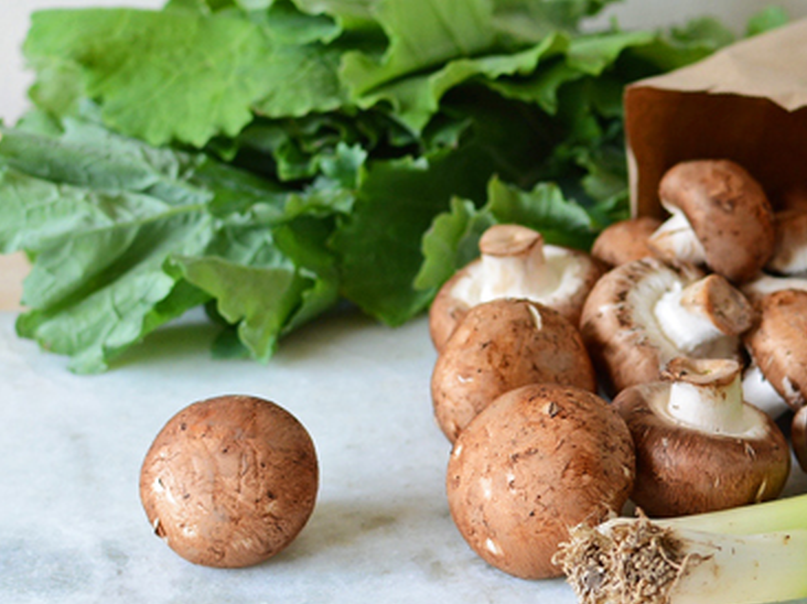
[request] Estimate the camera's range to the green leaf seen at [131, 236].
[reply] roughly 55.6 cm
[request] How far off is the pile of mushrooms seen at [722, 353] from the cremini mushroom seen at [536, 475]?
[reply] roughly 10.6 cm
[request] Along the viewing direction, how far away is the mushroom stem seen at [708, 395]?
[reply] roughly 42.7 cm
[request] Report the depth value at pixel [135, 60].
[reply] roughly 58.6 cm
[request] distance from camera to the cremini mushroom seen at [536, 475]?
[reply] roughly 40.1 cm
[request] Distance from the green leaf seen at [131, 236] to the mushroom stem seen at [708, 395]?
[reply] roughly 23.5 cm
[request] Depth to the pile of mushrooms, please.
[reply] roughly 48.8 cm
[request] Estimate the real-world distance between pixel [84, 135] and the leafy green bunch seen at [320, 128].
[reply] roughly 8.6 cm
